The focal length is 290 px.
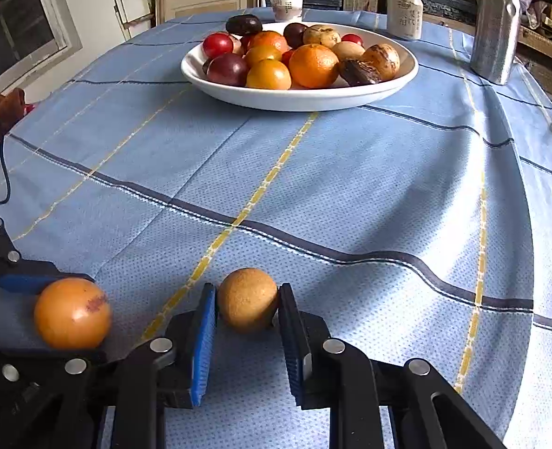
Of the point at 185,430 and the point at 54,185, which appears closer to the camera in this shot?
the point at 185,430

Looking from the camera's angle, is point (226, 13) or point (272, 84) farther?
point (226, 13)

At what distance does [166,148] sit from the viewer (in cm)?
22.4

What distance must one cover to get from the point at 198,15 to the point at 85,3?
947 millimetres

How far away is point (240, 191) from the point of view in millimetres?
187

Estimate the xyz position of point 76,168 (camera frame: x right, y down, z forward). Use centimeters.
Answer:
(-19.2, -5.4, 22.4)

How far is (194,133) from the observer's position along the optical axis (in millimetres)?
233

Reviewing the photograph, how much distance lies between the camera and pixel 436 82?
11.08 inches

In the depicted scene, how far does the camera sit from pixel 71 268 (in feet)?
0.50

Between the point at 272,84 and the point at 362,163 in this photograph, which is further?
the point at 272,84

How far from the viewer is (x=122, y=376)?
0.06 meters

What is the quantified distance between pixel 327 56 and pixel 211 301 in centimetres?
22.7

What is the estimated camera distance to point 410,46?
0.37 meters

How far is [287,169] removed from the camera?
197 millimetres

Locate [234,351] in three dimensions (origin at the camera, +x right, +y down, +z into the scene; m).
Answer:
(-0.018, 0.057, 0.119)

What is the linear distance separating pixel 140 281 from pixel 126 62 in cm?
46.1

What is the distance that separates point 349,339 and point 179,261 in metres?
0.10

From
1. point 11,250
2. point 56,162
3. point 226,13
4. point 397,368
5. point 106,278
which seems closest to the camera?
point 397,368

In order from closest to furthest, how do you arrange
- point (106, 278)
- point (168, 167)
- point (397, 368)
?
point (397, 368) < point (106, 278) < point (168, 167)

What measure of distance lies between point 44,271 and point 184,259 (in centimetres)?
8.2

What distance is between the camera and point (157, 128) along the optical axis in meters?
0.24

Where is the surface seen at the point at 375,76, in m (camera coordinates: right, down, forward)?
(0.090, -0.127, 0.215)

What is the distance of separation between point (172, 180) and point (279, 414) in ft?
0.55
